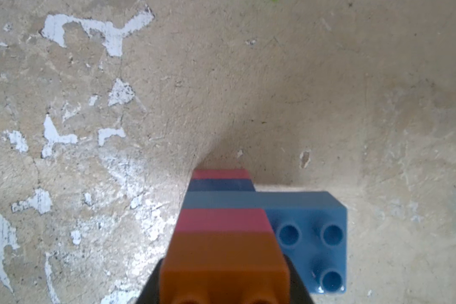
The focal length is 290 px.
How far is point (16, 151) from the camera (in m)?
0.162
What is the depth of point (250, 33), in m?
0.163
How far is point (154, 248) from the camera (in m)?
0.166
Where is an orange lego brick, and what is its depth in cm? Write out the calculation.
Location: (225, 271)
Edge pixels: (159, 298), (289, 298)
Size in pixels = 289 - 159 = 130 px
Real size ≈ 3.2 cm
Depth = focal length × real size / size in pixels = 290 × 3.2 / 130 = 7.1 cm
